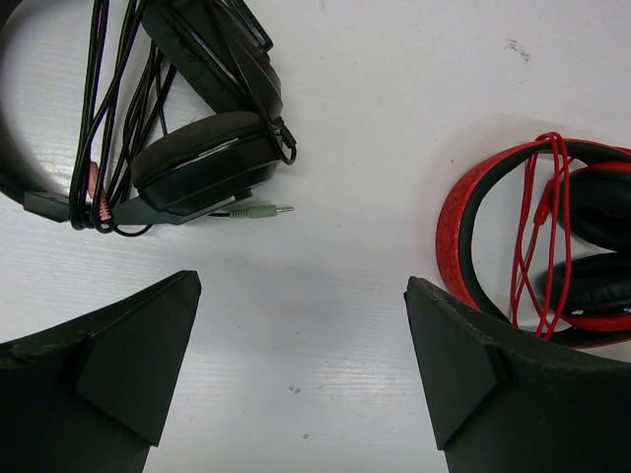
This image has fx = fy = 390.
> Camera-to-spot at pixel <431, 294> range?
0.121 metres.
> As seen in the photo, which lies farther from the camera: the spot at pixel <512, 96> or the spot at pixel <230, 188>?
The spot at pixel <512, 96>.
> The spot at pixel <434, 339> vs the spot at pixel <329, 422>: is the first one nearer the camera?
Yes.
> What distance separates the spot at pixel <388, 371> from the camera?
0.318 metres.
> What distance separates the spot at pixel <90, 178> from the camera?
0.213 metres.
